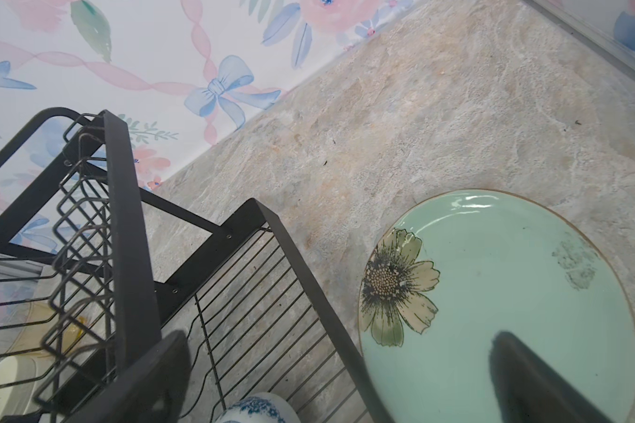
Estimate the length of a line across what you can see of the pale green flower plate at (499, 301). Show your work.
Actual size: about 20.1 cm
Opposite edges: (362, 345), (623, 289)
Size in pixels = sqrt((623 - 362)^2 + (345 - 289)^2) = 267 px
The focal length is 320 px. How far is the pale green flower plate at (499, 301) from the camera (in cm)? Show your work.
Distance = focal length * actual size / size in pixels = 320 * 20.1 / 267 = 24.1 cm
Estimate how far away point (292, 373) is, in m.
0.340
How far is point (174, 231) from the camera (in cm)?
56.7
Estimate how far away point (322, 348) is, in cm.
33.6
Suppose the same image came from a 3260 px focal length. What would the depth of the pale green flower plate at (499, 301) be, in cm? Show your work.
Distance = focal length * actual size / size in pixels = 3260 * 20.1 / 267 = 245.4 cm
